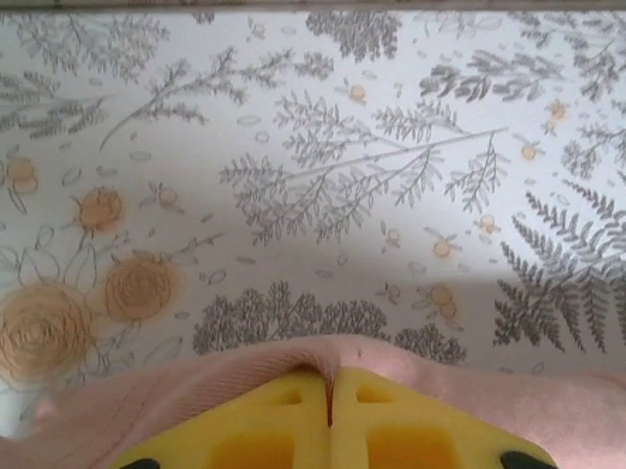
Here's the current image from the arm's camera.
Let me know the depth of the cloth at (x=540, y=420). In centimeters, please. 19.6 cm
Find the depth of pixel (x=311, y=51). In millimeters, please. 300 mm
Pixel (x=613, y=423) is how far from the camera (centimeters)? 20.4 cm
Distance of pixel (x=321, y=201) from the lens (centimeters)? 27.2 cm
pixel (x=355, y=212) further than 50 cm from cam no
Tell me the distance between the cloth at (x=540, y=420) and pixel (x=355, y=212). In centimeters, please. 12.5 cm
